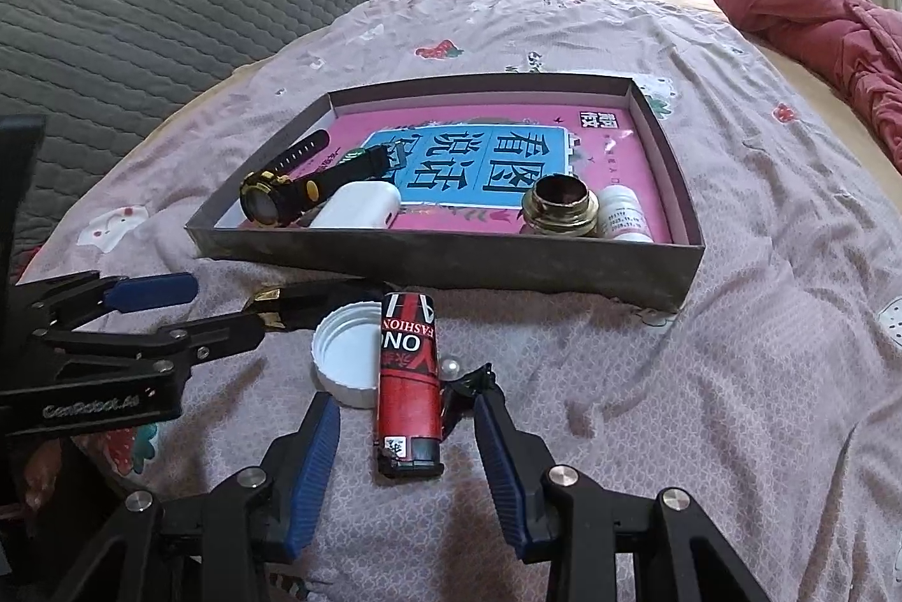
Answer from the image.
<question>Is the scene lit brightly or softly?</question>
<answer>Softly, with fairly dim light</answer>
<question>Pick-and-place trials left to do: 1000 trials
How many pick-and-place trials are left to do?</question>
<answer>There are 1000 trials left to do.</answer>
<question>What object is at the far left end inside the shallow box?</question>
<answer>A black wristwatch</answer>
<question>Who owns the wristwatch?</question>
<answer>Can't tell from the photo</answer>
